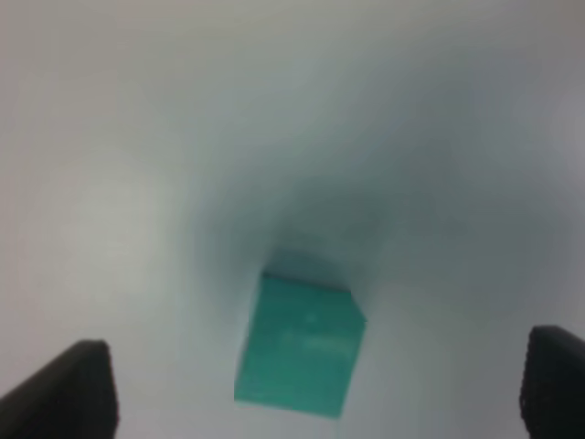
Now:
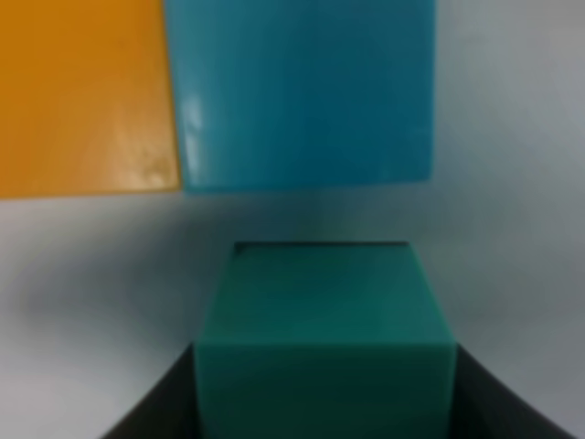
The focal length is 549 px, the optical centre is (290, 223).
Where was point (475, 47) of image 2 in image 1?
out of view
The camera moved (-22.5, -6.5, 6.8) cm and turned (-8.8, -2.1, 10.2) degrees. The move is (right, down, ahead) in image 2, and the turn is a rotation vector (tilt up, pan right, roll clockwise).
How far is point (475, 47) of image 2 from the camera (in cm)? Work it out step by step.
Same point in image 1: out of view, so can't triangulate
Depth ≈ 13.2 cm
